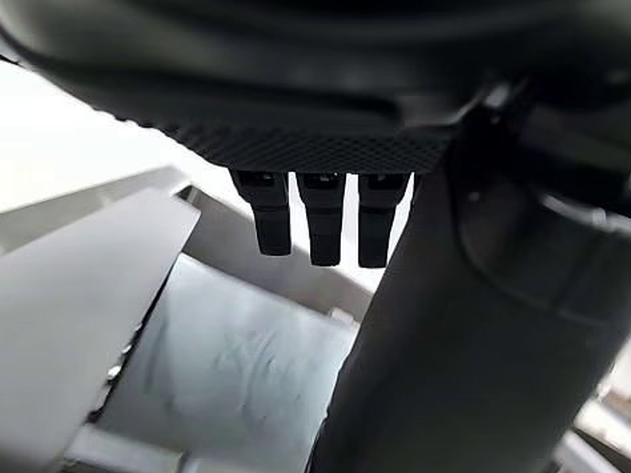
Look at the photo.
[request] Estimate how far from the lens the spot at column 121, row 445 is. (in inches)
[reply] about 5.1 inches
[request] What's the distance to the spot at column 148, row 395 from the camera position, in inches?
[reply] about 5.7 inches
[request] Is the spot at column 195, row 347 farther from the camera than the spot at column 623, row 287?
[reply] yep
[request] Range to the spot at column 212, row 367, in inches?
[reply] about 6.3 inches
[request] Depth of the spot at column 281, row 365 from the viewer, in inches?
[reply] about 6.8 inches
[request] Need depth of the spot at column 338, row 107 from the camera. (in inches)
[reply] about 2.0 inches
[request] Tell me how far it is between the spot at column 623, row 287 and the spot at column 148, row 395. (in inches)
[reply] about 5.9 inches
